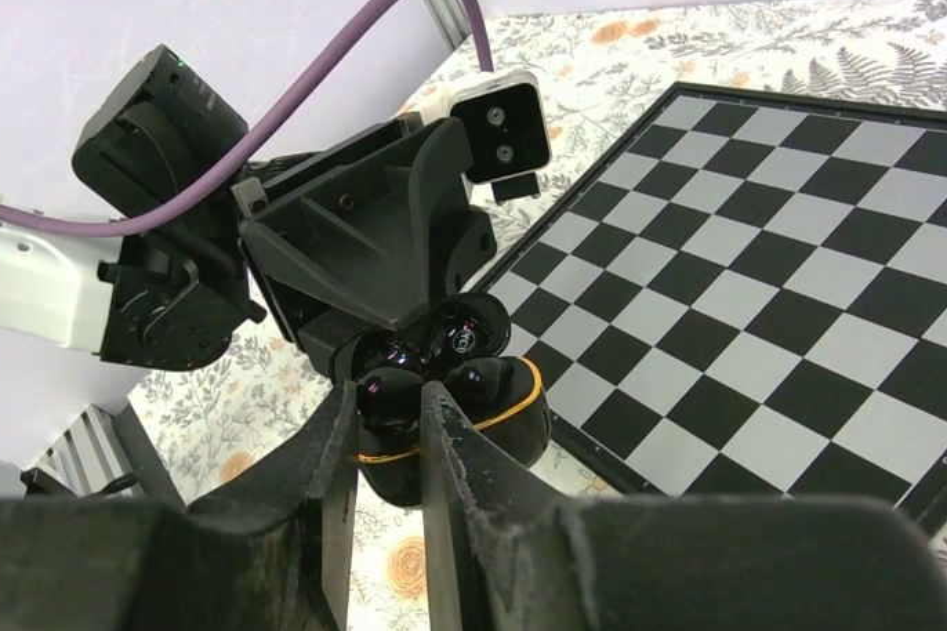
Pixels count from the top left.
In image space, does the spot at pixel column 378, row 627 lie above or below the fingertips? In the photo, the spot at pixel column 378, row 627 is below the fingertips.
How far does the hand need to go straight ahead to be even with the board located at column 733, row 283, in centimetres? 17.6 cm forward.
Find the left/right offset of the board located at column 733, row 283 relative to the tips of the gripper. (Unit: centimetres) It comes to 21.5 cm to the right.
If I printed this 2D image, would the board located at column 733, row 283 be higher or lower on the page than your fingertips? In the 2D image, the board located at column 733, row 283 appears higher than the fingertips.
